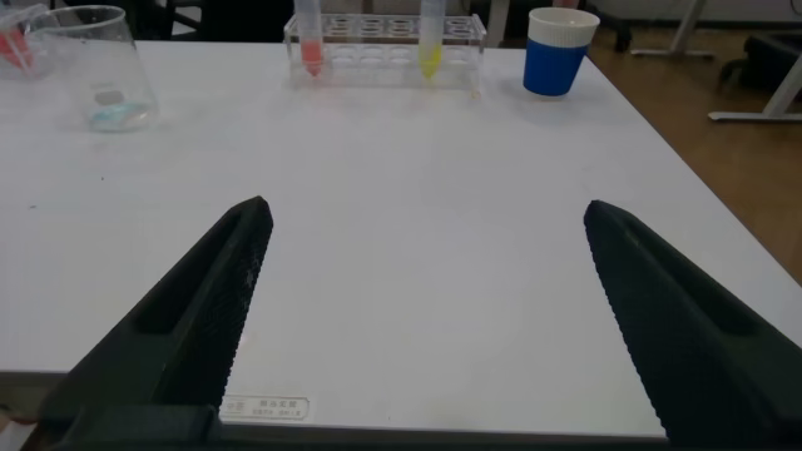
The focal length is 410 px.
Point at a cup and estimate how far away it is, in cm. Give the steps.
Pixel: (560, 26)
Endpoints: (526, 49), (586, 54)
Size in pixels = √((586 − 526)² + (54 − 49)²) = 60 px
True size ≈ 7.0 cm
Distance = focal length × true size ÷ size in pixels = 410 × 7.0 ÷ 60 = 47.8 cm
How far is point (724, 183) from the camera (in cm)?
163.8
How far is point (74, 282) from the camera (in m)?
0.285
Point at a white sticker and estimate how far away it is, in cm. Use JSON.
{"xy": [263, 409], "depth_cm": 22.3}
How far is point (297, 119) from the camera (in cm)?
46.1
